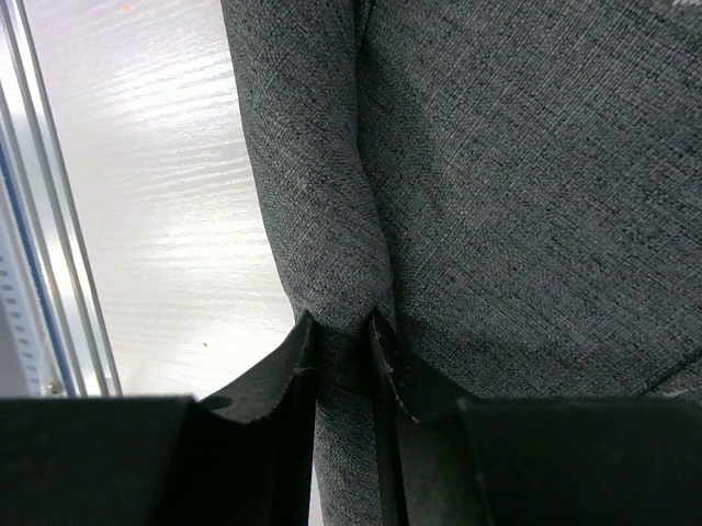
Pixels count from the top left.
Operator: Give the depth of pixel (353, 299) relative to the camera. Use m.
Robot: 0.131 m.
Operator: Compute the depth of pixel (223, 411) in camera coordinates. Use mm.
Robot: Depth: 72 mm.
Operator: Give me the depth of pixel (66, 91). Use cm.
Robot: Roughly 22.2 cm.
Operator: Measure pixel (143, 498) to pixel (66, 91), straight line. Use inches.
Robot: Straight line: 10.1 in.
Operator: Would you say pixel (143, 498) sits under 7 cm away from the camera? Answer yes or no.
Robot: Yes.
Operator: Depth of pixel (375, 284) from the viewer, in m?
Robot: Somewhere near 0.133 m.
